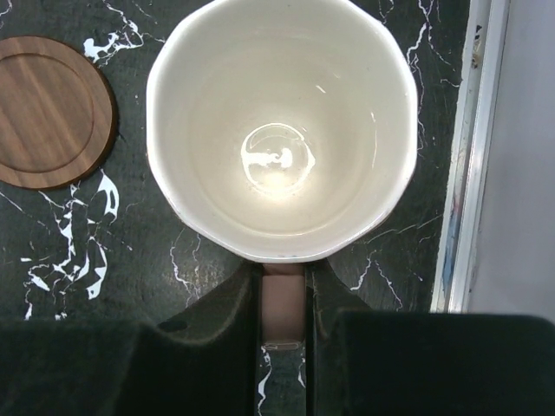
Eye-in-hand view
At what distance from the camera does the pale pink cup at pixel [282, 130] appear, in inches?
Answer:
The depth is 5.6 in.
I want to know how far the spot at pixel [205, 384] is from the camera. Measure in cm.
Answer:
About 5.3 cm.
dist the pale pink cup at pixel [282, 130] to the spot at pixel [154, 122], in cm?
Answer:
About 5.0 cm, straight-line.
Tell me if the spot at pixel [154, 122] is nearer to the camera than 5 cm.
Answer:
No
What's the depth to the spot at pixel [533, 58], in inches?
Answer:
About 9.1 in.
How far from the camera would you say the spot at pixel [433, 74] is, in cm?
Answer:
Roughly 23.8 cm.
